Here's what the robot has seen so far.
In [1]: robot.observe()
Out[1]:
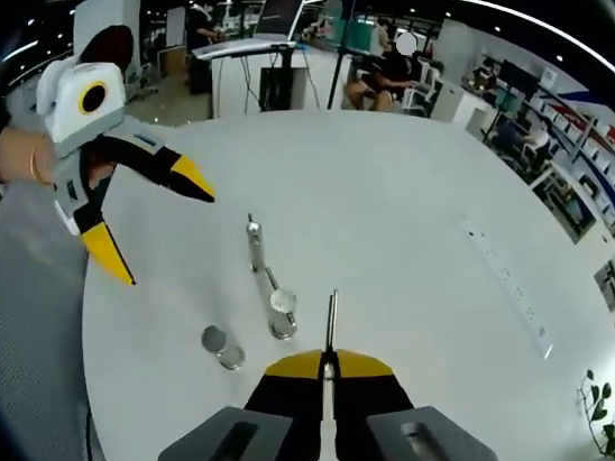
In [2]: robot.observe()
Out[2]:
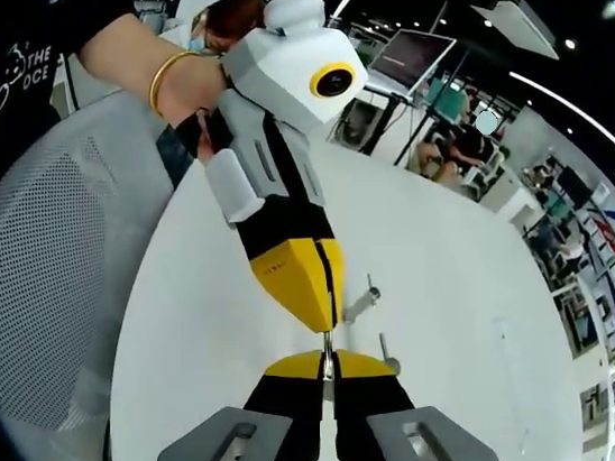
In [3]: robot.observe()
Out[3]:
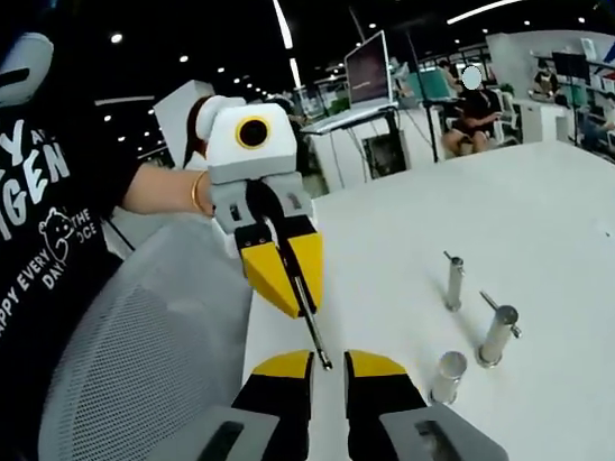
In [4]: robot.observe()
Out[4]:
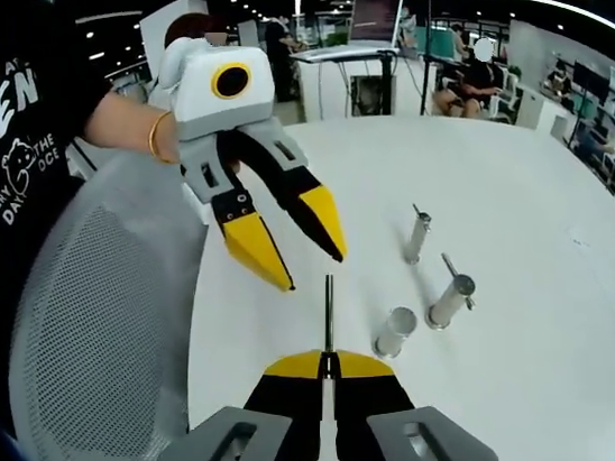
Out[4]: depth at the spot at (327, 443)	12.9 centimetres
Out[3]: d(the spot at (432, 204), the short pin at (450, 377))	36.3 centimetres
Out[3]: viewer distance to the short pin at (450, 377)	10.3 centimetres
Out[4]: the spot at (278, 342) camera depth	19.8 centimetres
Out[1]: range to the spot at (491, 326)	22.8 centimetres
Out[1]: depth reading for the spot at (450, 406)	16.3 centimetres
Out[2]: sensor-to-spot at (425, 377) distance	22.6 centimetres
